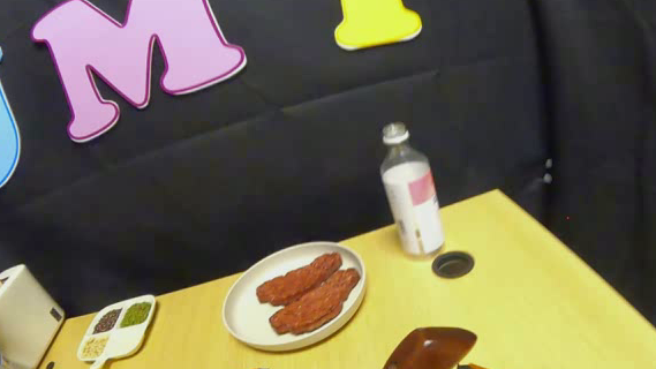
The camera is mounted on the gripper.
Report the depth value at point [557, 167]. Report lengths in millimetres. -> 711 mm
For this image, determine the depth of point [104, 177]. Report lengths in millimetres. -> 593 mm
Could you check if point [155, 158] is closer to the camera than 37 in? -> Yes
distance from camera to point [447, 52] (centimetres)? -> 61.9 cm
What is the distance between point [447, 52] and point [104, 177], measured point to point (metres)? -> 0.680 m
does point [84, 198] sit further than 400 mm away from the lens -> Yes
